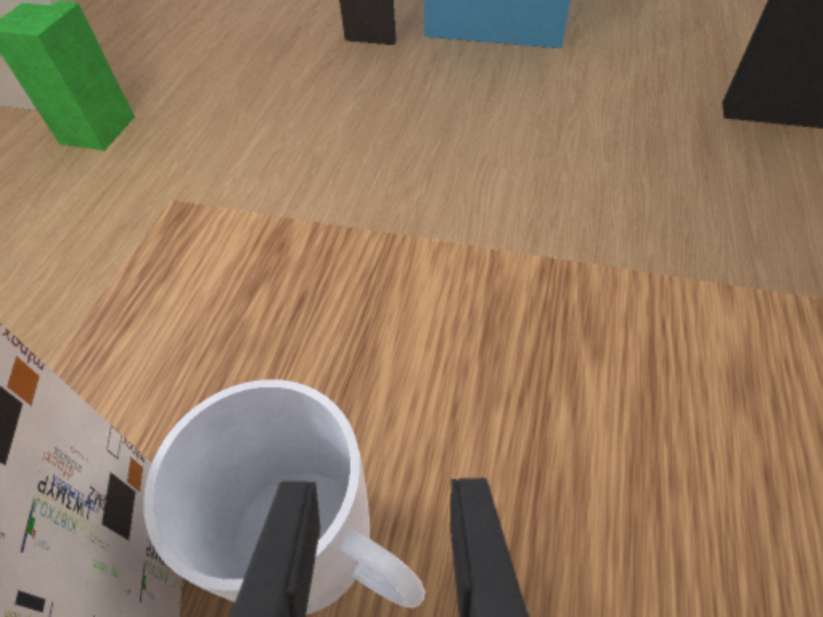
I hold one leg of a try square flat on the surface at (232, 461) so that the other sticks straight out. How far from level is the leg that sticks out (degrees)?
4

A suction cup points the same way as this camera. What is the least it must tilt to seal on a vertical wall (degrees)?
53

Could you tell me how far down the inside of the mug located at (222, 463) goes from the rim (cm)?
10

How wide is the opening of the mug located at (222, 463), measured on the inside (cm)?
9

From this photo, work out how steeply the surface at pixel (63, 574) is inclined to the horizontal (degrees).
90

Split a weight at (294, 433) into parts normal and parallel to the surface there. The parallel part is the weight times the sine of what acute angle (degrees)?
87

